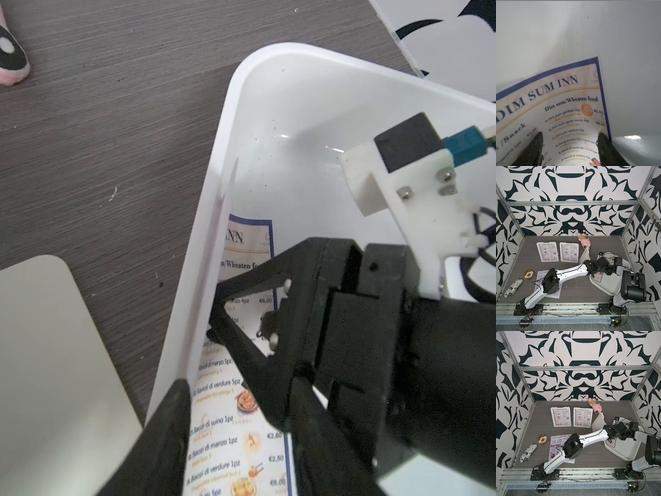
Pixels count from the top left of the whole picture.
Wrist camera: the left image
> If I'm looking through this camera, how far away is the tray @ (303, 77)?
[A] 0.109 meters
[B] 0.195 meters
B
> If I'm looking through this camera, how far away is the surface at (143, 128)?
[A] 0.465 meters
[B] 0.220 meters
B
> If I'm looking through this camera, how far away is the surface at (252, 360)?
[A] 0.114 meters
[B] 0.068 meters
A
